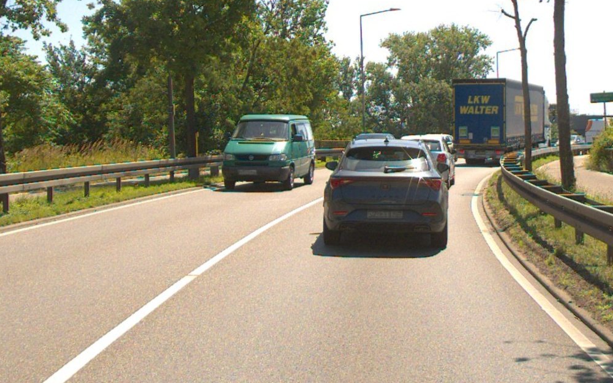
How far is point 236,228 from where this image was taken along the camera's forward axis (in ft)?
53.0

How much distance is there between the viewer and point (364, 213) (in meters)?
12.6

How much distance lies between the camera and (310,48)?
169ft

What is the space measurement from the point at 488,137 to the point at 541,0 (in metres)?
28.7

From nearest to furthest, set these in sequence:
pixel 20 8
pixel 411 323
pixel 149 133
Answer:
pixel 411 323 → pixel 20 8 → pixel 149 133

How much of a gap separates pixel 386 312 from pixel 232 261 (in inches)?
147

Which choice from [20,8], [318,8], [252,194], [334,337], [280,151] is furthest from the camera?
[318,8]

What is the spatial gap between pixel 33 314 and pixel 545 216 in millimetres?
9711

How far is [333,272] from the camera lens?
36.4ft

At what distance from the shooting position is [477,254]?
12.9m

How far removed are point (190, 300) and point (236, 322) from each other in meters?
1.22

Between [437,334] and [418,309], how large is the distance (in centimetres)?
118

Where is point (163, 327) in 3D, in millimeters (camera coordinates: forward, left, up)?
(7953, 1129, -1017)

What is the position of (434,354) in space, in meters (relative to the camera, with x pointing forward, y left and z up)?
(7.15, -0.92, -1.11)

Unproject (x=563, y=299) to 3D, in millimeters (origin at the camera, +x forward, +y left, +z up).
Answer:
(9307, -2427, -970)

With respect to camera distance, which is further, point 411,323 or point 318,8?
point 318,8

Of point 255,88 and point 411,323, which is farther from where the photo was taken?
point 255,88

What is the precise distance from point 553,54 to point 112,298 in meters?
10.9

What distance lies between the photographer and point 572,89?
1779cm

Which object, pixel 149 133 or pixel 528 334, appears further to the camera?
pixel 149 133

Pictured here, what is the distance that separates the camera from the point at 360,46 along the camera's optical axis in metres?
60.9

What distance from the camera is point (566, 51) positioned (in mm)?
17755

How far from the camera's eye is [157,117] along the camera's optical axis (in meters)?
47.7
